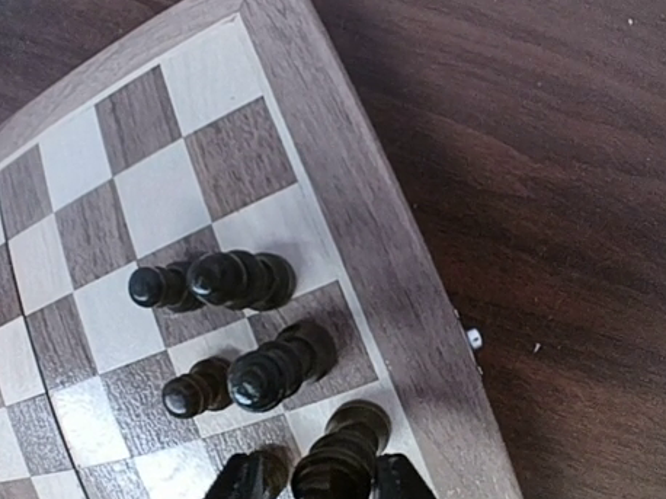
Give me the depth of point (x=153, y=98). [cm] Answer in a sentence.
From the viewpoint of this photo, point (x=153, y=98) is 15.5cm away.
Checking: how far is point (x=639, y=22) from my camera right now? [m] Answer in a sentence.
In camera coordinates, point (x=639, y=22) has a depth of 0.146m.
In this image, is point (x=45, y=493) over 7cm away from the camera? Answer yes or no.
yes
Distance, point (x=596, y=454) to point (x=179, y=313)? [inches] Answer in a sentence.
Point (x=596, y=454) and point (x=179, y=313) are 5.8in apart.
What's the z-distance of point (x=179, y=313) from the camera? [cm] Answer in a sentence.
Point (x=179, y=313) lies at roughly 14.8cm from the camera.
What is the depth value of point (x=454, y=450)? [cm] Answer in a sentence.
In camera coordinates, point (x=454, y=450) has a depth of 13.0cm.
